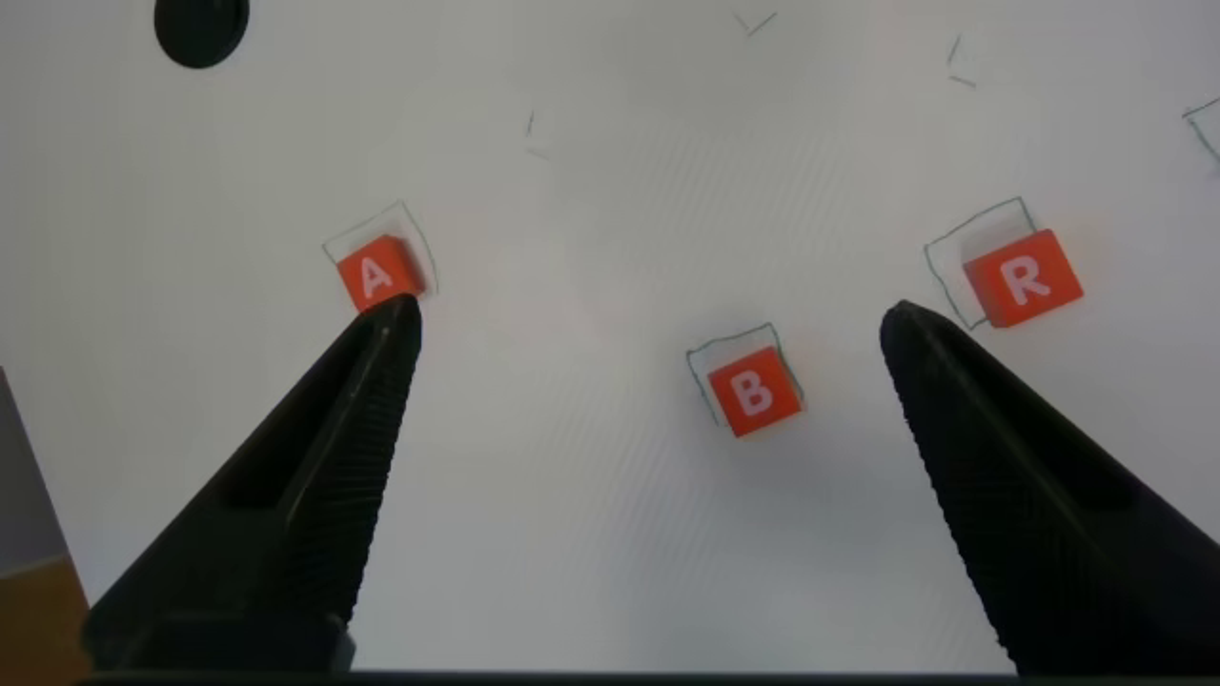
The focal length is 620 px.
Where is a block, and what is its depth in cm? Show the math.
Position in the image: (1022, 277)
Opposite edges: (1008, 246), (1038, 312)
Size in pixels = sqrt((1038 - 1008)**2 + (312 - 246)**2) = 72 px
Real size ~ 2.8 cm
Distance from the camera = focal length * real size / size in pixels = 620 * 2.8 / 72 = 24.1 cm
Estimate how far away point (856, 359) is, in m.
0.262
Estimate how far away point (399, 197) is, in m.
0.303
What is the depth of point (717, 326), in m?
0.273
